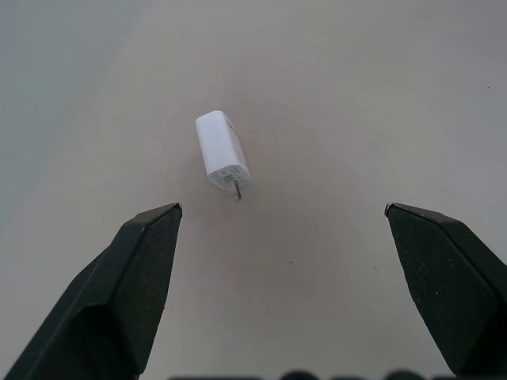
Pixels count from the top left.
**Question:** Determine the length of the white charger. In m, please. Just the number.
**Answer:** 0.05

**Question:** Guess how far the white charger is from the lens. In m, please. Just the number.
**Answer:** 0.18

